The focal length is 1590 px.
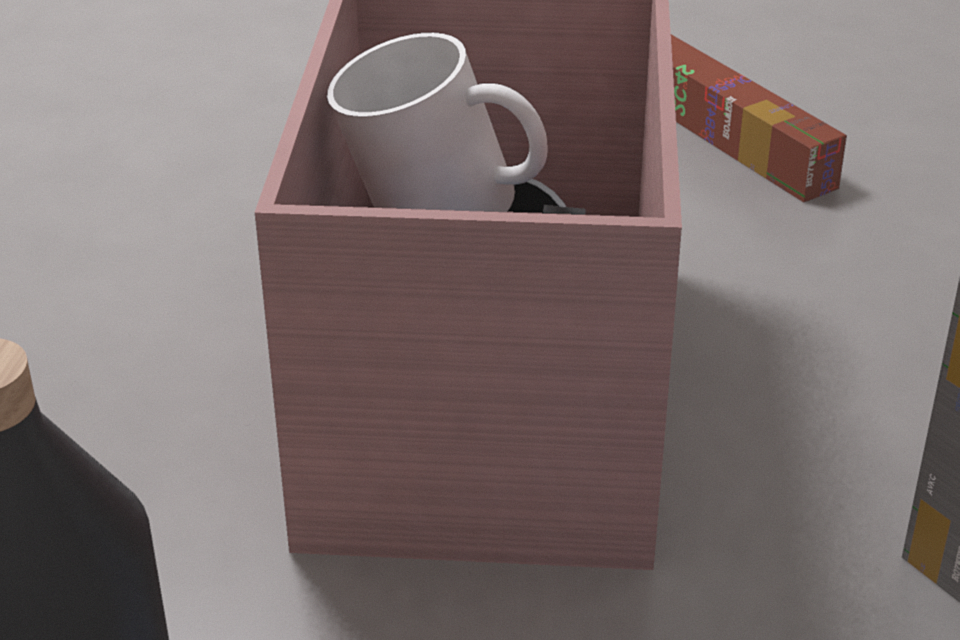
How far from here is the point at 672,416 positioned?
38.29 inches

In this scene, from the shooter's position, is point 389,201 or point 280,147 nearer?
point 280,147

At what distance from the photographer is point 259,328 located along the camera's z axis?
41.28 inches

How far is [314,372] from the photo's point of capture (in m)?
0.802

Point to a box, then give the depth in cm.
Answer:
(755, 125), 119.0 cm

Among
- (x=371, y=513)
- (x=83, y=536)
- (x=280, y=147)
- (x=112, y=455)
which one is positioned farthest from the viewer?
(x=112, y=455)

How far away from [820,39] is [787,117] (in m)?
0.243

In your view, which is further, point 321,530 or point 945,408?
point 321,530

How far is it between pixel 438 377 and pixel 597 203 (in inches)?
12.27

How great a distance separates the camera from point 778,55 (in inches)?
53.97

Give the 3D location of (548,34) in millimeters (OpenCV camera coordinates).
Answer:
(43, -180, 1004)

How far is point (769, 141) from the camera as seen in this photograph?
1183 millimetres

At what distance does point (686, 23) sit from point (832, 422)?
22.12 inches

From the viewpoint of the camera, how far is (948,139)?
4.102 feet

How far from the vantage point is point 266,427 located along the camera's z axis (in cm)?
96.5

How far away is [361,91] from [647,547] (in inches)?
11.84

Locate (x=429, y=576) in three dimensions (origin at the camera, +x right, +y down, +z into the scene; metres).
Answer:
(-0.027, 0.139, 0.862)

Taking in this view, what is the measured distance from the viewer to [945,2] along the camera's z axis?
1457 millimetres
